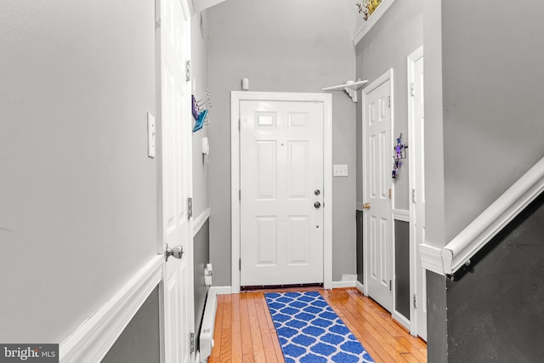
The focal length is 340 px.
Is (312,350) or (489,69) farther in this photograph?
(312,350)

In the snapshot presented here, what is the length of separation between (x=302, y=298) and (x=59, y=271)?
3134 mm

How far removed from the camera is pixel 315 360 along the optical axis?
2162mm

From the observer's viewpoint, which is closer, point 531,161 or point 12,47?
point 12,47

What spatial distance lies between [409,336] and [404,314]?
19 cm

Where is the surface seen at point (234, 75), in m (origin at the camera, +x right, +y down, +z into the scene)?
(-0.41, -1.14, 3.62)

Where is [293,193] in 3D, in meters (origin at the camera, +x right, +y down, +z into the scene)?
(0.24, 0.13, 3.69)

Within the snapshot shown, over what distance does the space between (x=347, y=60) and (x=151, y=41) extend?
3.11 m

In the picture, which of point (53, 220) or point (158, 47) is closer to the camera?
point (53, 220)

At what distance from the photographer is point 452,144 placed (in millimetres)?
1246

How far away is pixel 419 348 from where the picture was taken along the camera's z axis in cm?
232

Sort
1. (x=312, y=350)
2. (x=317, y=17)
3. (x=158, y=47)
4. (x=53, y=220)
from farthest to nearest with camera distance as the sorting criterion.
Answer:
(x=317, y=17), (x=312, y=350), (x=158, y=47), (x=53, y=220)

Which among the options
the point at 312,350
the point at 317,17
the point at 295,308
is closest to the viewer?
the point at 312,350

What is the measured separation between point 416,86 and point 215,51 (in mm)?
2101

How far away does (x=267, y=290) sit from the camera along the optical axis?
3.63 metres

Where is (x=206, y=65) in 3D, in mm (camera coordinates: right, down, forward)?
(-662, -1163, 3396)

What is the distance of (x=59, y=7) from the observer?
47 cm

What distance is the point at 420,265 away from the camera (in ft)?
8.13

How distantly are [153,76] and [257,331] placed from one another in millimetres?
2165

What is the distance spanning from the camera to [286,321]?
279 centimetres

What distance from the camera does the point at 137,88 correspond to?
2.89 ft

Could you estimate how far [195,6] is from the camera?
2.23 metres

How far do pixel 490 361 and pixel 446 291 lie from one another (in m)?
0.31
